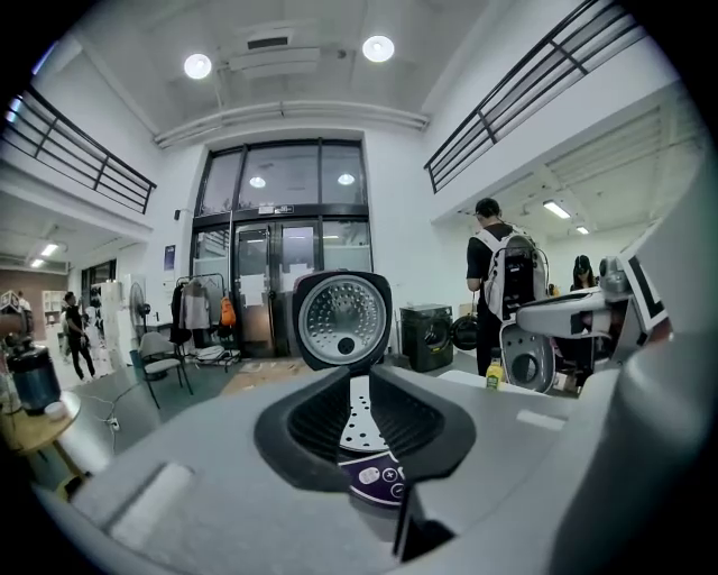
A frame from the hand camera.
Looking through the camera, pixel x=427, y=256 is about 3.0 m away.
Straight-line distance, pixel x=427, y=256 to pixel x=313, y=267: 2.1 m.
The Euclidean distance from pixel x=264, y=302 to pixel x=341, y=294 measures 2.8 m.
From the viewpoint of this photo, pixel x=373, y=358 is 0.4 m away.
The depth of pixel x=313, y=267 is 2.9 m.
